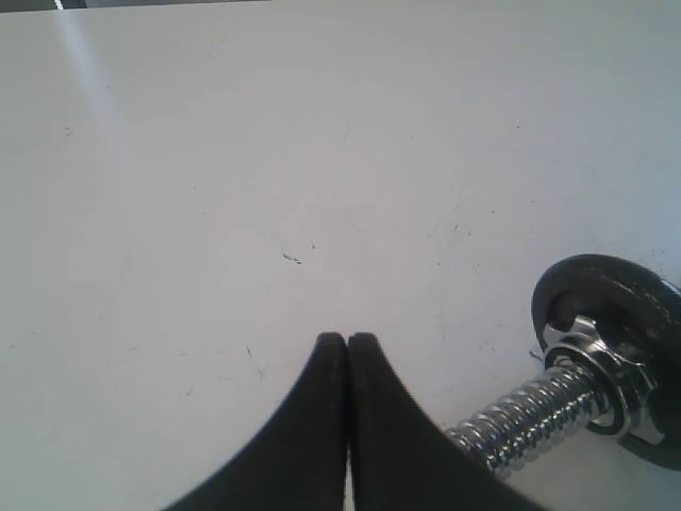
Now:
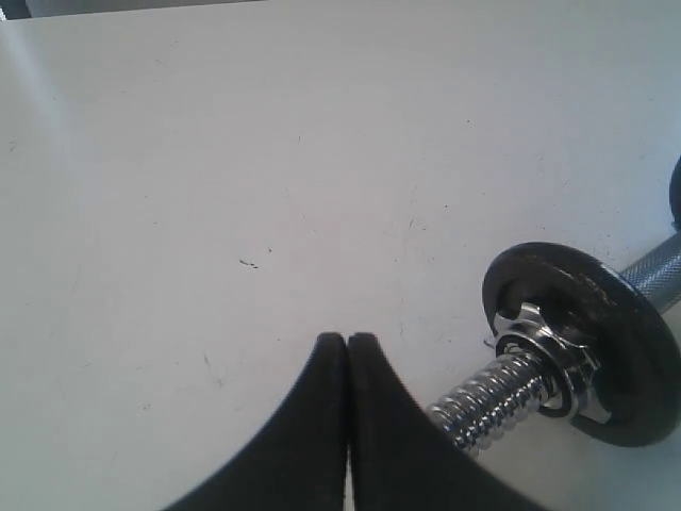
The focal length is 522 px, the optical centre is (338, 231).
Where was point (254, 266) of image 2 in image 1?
[298, 261]
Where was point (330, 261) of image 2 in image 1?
[372, 261]
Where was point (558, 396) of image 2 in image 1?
[609, 413]
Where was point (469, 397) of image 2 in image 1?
[517, 407]
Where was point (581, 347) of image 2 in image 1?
[638, 365]
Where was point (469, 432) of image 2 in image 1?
[517, 443]
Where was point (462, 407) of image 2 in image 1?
[510, 417]
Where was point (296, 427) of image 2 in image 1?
on the gripper
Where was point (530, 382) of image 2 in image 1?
[581, 396]
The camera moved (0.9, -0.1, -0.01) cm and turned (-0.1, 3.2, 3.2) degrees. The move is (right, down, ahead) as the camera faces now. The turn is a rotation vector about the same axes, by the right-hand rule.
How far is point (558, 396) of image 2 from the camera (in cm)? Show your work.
Same point in image 1: (609, 413)
Lens distortion: small
Corrected for the turn = (609, 413) rotated by (0.1, -3.2, -3.2) degrees = (582, 393)
Disparity in x = 582 - 558 = 24 px
Pixels from centre = 582 - 338 = 244 px
Depth = (focal length · move right - pixels from centre · move ahead) / disparity = (522 · 0.9 - 244 · (-0.01)) / 24 = (469.8 - (-2.44)) / 24 = 472.24 / 24 = 19.7 cm
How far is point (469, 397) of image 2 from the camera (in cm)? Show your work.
Same point in image 1: (517, 407)
Lens distortion: small
Corrected for the turn = (517, 407) rotated by (0.1, -3.2, -3.2) degrees = (494, 394)
Disparity in x = 494 - 469 = 25 px
Pixels from centre = 494 - 338 = 156 px
Depth = (focal length · move right - pixels from centre · move ahead) / disparity = (522 · 0.9 - 156 · (-0.01)) / 25 = (469.8 - (-1.56)) / 25 = 471.36 / 25 = 18.9 cm
